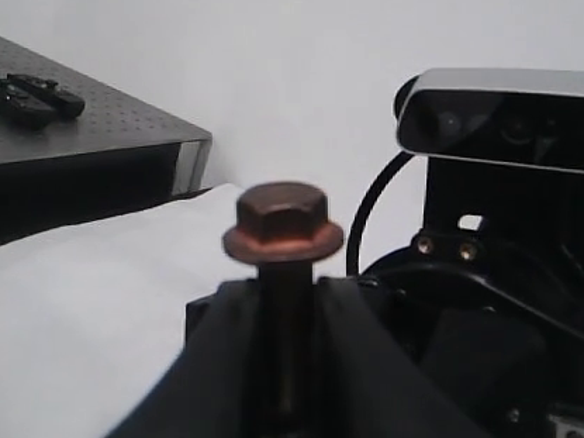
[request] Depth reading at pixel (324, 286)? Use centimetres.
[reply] 11.3 cm
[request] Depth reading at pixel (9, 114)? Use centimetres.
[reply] 69.5 cm
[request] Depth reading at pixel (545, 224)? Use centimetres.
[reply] 21.6 cm
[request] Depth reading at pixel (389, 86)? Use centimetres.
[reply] 77.3 cm
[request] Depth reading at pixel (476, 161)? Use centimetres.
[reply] 21.4 cm
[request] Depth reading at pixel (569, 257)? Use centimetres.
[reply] 21.8 cm
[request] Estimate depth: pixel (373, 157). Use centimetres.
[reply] 80.0 cm
